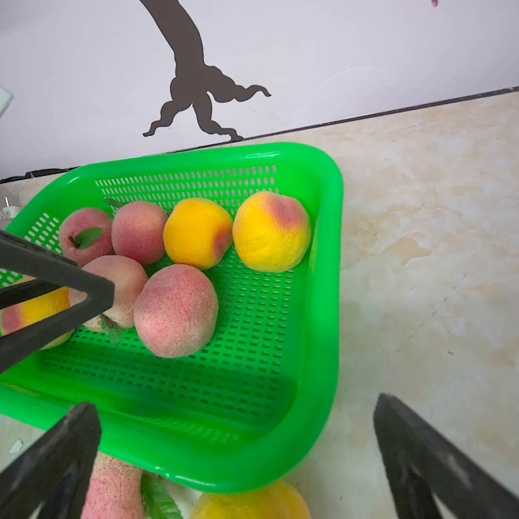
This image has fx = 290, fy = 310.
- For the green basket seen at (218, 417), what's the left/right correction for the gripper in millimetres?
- 17 millimetres to the left.
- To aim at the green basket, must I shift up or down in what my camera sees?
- Down.
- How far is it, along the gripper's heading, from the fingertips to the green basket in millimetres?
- 102 millimetres.
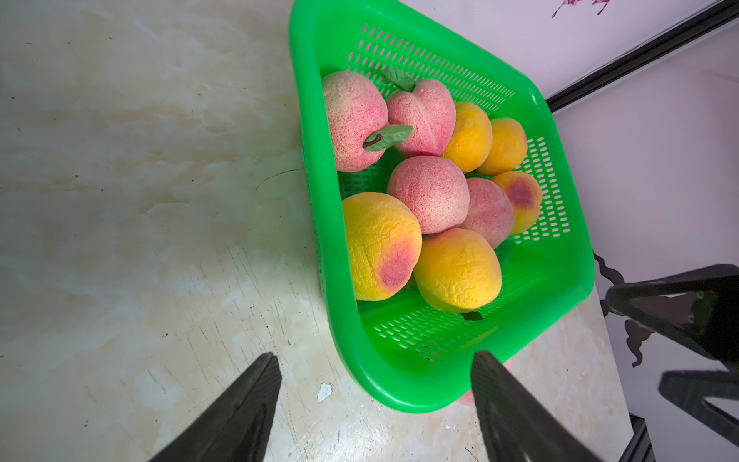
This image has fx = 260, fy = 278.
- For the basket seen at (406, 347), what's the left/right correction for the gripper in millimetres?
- 24 millimetres to the right.
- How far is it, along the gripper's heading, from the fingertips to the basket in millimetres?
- 61 millimetres.
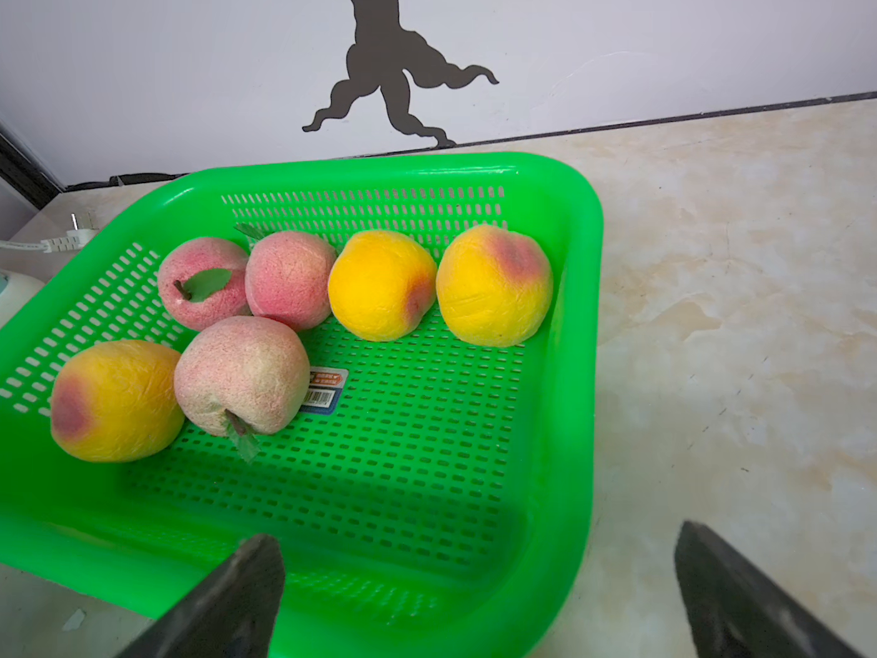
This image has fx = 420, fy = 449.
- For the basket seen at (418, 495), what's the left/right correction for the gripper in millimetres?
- 37 millimetres to the left.
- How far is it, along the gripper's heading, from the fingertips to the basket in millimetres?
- 121 millimetres.
